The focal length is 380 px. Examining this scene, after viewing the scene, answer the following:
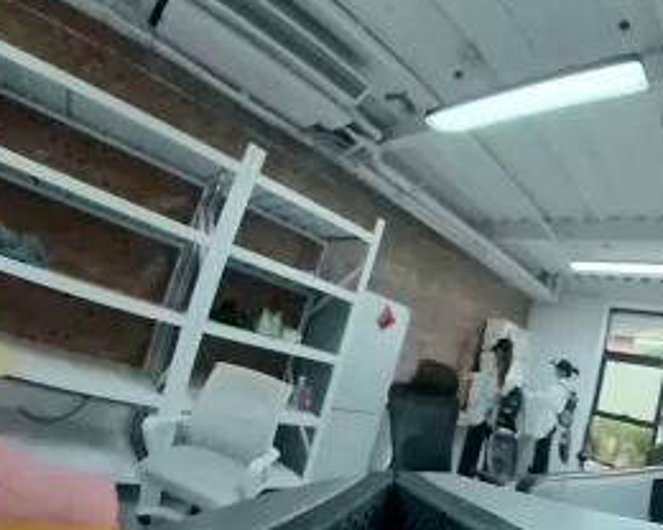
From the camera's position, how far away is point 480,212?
13.173 feet

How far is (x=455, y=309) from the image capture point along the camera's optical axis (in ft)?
13.707

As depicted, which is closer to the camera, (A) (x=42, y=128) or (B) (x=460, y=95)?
(A) (x=42, y=128)

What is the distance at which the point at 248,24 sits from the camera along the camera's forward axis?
1.940 meters

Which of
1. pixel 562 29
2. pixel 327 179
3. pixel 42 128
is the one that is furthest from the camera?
pixel 327 179

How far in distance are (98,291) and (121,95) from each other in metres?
1.332

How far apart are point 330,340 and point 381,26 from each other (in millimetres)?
2038

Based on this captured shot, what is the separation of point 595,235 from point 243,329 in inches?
125.86

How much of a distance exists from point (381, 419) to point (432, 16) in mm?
2759

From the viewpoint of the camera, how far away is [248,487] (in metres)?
1.500

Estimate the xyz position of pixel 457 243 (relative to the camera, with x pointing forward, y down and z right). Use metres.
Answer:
(4.024, -0.244, 1.356)

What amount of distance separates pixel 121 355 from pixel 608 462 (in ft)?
18.170

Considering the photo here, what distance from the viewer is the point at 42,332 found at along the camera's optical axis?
2011mm

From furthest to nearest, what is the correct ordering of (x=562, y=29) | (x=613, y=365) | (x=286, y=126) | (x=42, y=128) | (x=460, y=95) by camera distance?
(x=613, y=365) > (x=286, y=126) > (x=460, y=95) > (x=42, y=128) > (x=562, y=29)

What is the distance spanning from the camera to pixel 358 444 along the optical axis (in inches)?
102.09

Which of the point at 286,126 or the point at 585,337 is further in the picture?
the point at 585,337

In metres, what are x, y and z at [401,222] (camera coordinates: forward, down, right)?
(3.671, -0.411, 0.670)

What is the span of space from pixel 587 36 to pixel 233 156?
2294mm

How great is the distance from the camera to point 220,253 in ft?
6.570

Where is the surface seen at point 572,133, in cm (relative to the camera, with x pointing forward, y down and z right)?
(226.5, -92.4, 161.1)

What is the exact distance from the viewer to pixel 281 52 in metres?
2.099

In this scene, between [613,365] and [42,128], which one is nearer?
[42,128]

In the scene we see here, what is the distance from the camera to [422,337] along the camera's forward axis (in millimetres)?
3837
